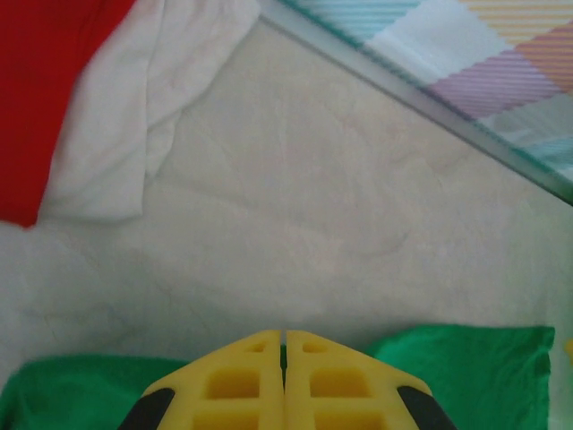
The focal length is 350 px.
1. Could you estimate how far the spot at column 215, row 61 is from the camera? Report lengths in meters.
Around 0.236 m.
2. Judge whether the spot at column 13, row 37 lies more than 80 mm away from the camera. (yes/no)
Yes.
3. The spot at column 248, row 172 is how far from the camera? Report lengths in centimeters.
Looks like 26.0 cm.
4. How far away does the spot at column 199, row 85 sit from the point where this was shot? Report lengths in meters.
Roughly 0.231 m from the viewpoint.
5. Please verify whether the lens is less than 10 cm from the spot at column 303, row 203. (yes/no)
No.
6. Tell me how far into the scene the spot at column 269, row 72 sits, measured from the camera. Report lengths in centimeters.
27.0 cm, roughly.
